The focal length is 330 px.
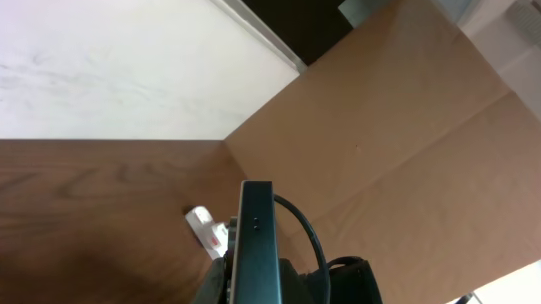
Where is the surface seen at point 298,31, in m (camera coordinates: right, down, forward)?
(0.080, -0.348, 0.952)

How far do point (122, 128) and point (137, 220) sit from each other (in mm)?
203

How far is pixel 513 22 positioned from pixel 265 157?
9.617 ft

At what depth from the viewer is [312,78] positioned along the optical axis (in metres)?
1.060

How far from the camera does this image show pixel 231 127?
1129 millimetres

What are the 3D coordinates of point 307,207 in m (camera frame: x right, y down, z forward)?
(0.121, 0.183, 1.069)

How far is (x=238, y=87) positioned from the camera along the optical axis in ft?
2.852

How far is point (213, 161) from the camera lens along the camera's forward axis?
1.018 metres

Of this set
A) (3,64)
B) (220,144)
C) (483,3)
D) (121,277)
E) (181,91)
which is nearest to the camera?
(3,64)

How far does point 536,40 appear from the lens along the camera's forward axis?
109.15 inches

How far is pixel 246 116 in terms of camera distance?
111.4 centimetres

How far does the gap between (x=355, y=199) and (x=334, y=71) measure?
40.5cm

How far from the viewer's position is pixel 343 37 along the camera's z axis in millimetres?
1077

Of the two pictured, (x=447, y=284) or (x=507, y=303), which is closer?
(x=447, y=284)

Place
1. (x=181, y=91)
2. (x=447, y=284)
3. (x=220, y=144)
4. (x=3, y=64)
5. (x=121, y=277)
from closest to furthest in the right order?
(x=3, y=64), (x=121, y=277), (x=181, y=91), (x=447, y=284), (x=220, y=144)

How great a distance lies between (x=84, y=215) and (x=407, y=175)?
0.823 meters

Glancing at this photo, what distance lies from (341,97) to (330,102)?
0.037 metres

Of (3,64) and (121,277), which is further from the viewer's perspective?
(121,277)

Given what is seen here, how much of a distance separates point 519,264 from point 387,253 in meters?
0.325

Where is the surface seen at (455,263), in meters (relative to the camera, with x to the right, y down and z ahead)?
(0.516, 0.311, 0.903)

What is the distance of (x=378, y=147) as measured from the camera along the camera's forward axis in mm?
979

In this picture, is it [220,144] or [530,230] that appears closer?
[530,230]

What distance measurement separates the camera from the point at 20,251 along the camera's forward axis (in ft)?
1.305
